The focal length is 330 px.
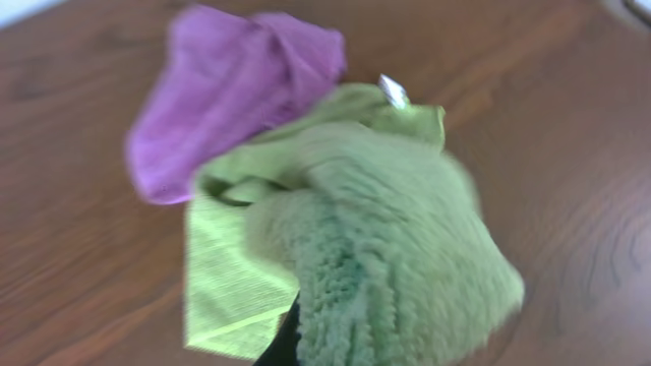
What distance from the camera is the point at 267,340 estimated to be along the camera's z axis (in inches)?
9.70

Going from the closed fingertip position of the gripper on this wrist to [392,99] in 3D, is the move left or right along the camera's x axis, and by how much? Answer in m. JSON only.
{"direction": "right", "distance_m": 0.059}

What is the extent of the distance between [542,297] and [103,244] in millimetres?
358

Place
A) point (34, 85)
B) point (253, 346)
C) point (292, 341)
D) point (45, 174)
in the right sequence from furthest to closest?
point (34, 85), point (45, 174), point (253, 346), point (292, 341)

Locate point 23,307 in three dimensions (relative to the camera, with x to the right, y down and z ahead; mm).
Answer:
(-234, 99, 256)

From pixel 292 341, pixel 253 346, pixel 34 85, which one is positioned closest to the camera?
pixel 292 341

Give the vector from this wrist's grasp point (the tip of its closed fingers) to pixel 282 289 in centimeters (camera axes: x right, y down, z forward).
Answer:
(-3.1, 4.8, 16.0)

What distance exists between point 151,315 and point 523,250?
0.991 feet

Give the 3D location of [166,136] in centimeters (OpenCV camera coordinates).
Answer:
(-12.6, -3.6, 26.6)

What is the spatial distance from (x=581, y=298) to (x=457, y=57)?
0.777 feet

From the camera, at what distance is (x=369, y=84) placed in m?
0.30

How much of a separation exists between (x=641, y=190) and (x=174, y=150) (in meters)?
0.40

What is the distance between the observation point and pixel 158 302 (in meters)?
0.26

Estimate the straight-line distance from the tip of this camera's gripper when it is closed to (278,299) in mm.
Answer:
170

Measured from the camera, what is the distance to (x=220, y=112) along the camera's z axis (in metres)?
0.26

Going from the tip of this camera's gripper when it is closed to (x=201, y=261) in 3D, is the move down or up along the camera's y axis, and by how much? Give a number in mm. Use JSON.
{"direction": "down", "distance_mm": 27}

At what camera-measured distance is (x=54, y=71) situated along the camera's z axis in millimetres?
324

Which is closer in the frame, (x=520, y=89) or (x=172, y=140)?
(x=172, y=140)

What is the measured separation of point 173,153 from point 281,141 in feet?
0.29

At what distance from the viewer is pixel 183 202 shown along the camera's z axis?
0.922ft

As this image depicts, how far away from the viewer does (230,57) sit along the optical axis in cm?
27.0

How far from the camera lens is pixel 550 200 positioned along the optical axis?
0.28m

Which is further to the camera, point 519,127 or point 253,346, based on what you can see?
point 519,127

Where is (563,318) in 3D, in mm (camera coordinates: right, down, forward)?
(187, 107, 253)

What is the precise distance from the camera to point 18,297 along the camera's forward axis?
0.26 metres

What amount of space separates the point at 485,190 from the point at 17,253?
396 mm

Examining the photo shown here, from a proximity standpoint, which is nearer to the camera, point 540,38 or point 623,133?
point 623,133
